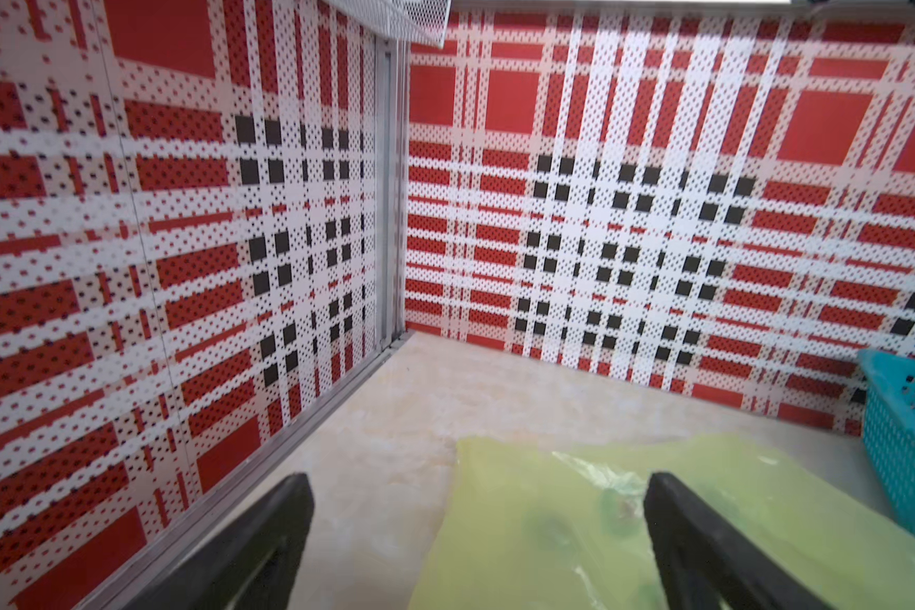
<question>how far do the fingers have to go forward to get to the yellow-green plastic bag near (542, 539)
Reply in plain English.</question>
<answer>The yellow-green plastic bag near (542, 539): 4.3 inches.</answer>
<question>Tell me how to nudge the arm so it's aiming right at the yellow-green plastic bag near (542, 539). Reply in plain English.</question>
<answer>Adjust 2.1 inches right and 8.3 inches down.</answer>
